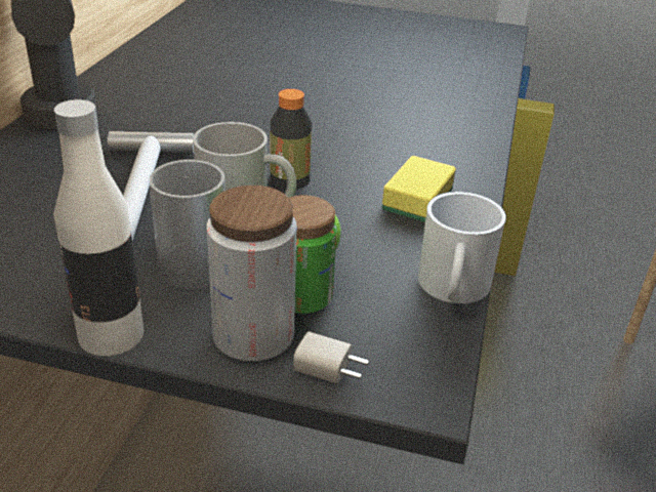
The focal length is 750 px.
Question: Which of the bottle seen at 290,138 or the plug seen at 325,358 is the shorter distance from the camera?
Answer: the plug

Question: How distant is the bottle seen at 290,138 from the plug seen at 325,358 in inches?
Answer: around 13.1in

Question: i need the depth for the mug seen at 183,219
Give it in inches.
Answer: around 28.5in

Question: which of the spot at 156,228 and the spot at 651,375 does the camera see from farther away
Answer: the spot at 651,375

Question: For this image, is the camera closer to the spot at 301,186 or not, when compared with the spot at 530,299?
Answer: yes

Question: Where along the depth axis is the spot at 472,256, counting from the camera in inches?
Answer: around 29.1in

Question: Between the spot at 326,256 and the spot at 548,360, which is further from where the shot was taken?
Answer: the spot at 548,360

